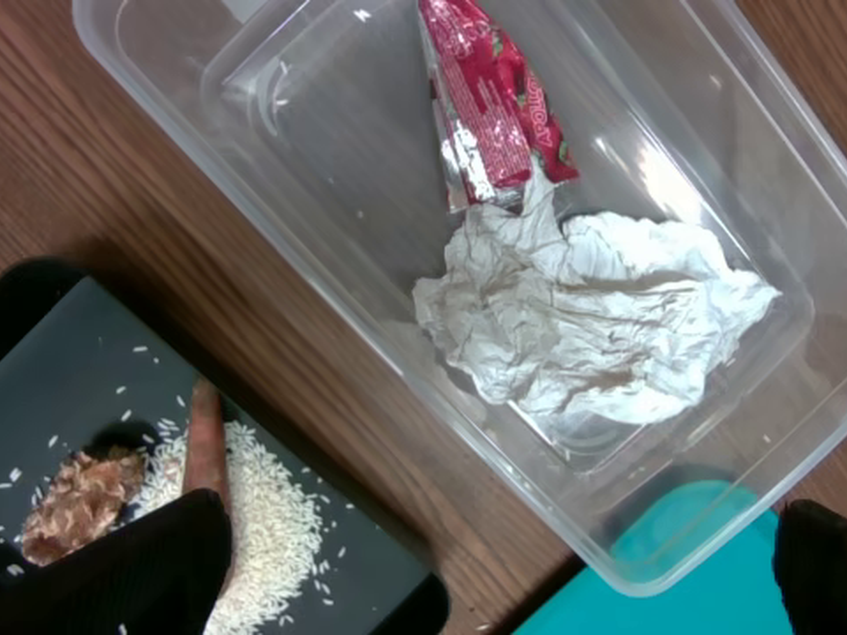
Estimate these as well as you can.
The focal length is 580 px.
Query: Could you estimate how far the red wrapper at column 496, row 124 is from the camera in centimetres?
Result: 27.1 centimetres
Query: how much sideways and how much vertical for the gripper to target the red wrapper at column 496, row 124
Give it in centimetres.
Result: left by 0.4 centimetres, up by 3.6 centimetres
